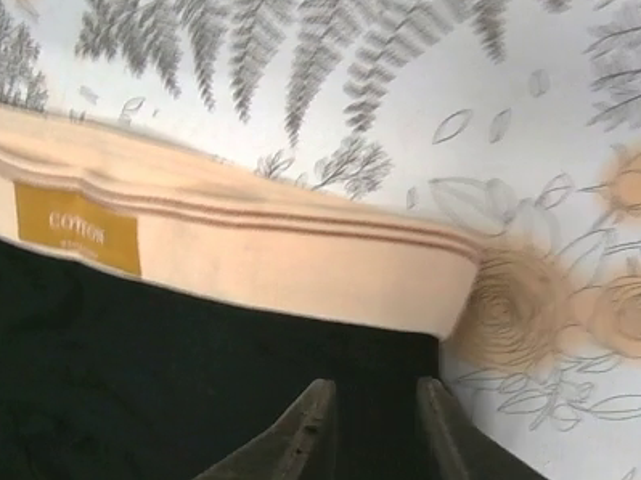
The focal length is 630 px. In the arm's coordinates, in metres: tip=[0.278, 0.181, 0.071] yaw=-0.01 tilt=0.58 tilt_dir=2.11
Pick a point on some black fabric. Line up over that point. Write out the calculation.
Black fabric: pixel (53, 374)
Going straight down, the gripper lands at: (433, 313)
Offset right in the picture ≈ -0.160 m
Offset up in the picture ≈ -0.048 m
Picture right, in the arm's axes = (cos(yaw), sin(yaw)) = (cos(-0.01), sin(-0.01)) = (1.000, -0.010)
Picture up, in the arm's axes = (-sin(yaw), cos(yaw)) = (0.010, 1.000)
Move = offset right * picture right + offset up * picture up = -0.160 * (1.000, -0.010) + (-0.048) * (0.010, 1.000) = (-0.160, -0.046) m
Goal = tip + move = (0.278, 0.181) + (-0.160, -0.046) = (0.118, 0.135) m
Length of the move = sqrt((-0.160)^2 + (-0.046)^2) = 0.166 m
Already lined up (within 0.02 m)? 0.166 >= 0.02, so no
